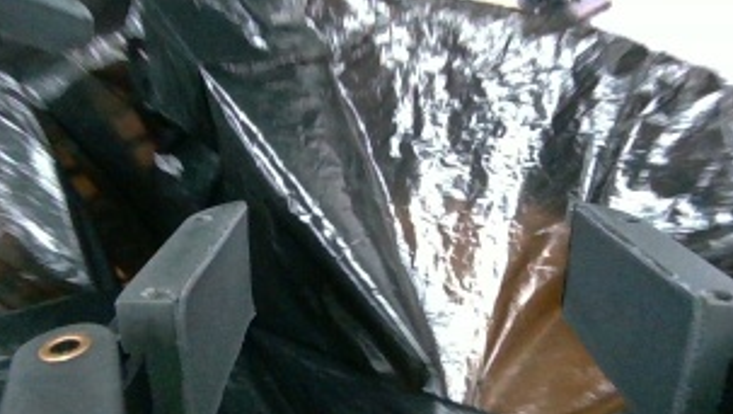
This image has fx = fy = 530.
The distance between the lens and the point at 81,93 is 14.9 centimeters.
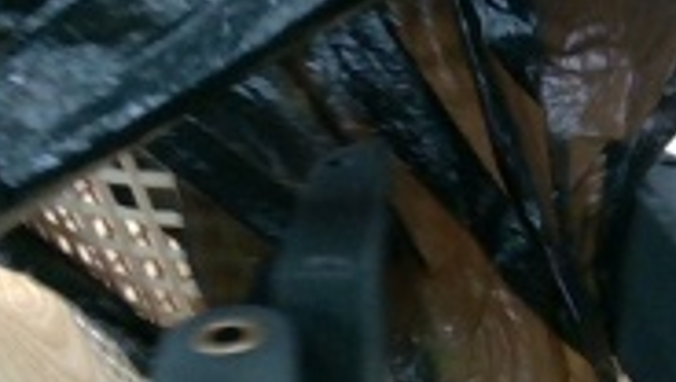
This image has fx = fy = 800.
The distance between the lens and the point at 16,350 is 45.5 centimeters.
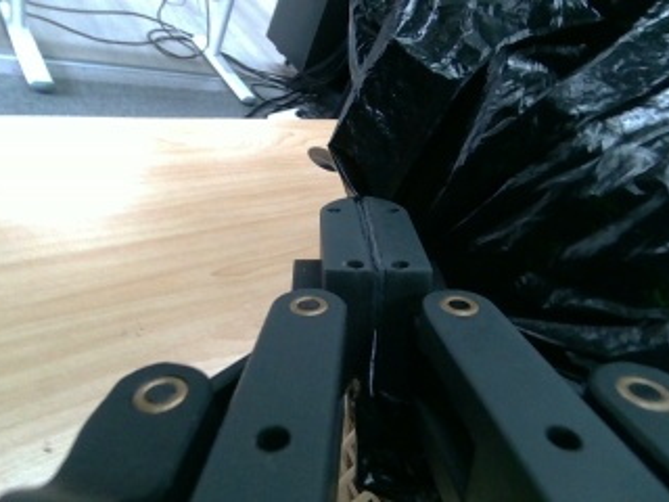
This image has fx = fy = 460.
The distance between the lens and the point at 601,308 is 9.2 centimeters.
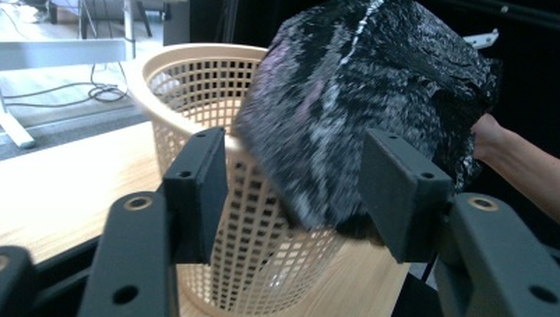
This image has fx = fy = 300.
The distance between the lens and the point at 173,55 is 31.3 centimeters.
